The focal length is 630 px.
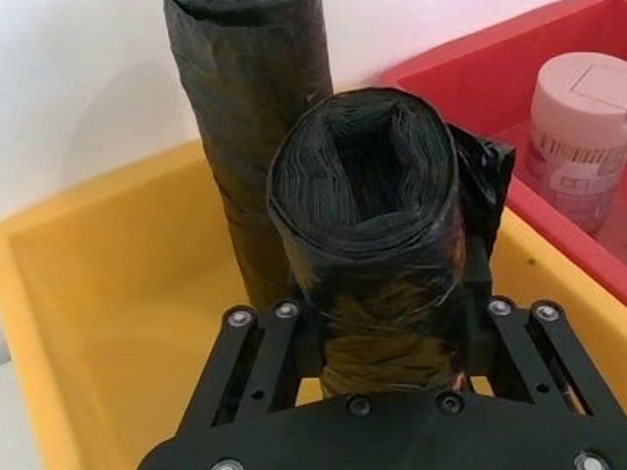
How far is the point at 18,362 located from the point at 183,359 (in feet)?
0.287

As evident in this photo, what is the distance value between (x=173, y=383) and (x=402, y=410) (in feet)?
0.609

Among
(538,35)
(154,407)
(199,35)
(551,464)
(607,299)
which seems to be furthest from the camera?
(538,35)

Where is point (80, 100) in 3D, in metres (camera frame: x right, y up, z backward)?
(-0.085, 0.049, -0.235)

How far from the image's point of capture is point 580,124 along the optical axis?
269mm

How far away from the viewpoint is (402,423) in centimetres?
10.9

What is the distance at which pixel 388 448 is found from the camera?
0.105 m

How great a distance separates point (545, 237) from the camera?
239 mm

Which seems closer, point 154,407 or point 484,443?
point 484,443

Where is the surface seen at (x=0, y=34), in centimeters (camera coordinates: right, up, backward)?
(-10.0, 6.5, -20.6)

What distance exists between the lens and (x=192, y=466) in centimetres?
10.8

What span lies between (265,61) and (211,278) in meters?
0.153

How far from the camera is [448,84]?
0.326 meters

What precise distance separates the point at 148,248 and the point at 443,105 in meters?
0.170

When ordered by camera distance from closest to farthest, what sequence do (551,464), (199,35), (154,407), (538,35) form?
(551,464), (199,35), (154,407), (538,35)

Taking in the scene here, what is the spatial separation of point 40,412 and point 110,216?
0.094m

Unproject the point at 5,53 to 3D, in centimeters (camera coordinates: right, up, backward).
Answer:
(-10.1, 6.0, -21.1)

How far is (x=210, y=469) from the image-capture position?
0.350ft

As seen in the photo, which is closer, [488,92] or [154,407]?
[154,407]

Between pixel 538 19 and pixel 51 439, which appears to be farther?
pixel 538 19

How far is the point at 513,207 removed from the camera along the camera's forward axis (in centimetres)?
25.0

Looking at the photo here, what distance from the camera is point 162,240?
0.286 meters

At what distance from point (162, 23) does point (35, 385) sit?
0.437 ft
